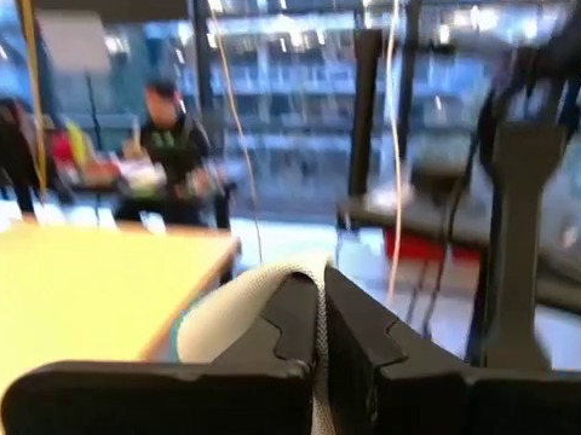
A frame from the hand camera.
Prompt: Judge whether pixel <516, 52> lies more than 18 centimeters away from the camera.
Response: yes

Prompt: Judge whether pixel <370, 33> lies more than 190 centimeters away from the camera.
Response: no

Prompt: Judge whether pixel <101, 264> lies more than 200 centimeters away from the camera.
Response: no

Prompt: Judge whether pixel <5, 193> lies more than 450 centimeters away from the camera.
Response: no

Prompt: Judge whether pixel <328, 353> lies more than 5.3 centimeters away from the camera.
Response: yes

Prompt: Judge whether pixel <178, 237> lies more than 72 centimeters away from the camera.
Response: yes

